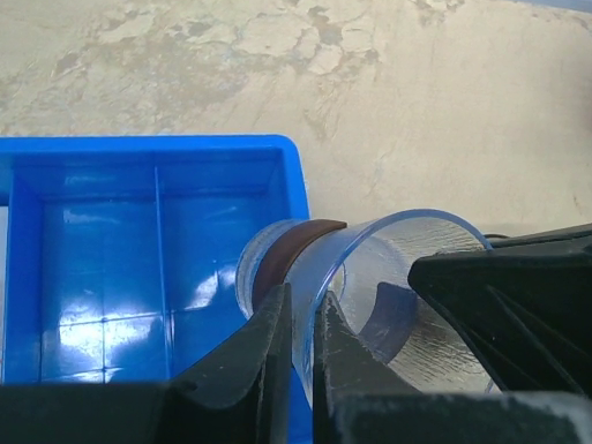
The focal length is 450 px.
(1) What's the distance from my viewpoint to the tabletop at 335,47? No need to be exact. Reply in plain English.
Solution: The camera is 442 mm from the tabletop at 335,47.
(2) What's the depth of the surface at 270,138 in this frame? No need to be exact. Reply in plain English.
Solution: Depth: 300 mm.
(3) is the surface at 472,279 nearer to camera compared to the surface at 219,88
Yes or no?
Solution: yes
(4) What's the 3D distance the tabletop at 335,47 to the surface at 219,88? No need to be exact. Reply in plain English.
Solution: Around 125 mm.
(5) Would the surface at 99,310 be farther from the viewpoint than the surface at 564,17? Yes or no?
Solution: no
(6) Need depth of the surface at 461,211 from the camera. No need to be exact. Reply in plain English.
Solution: Somewhere near 412 mm.
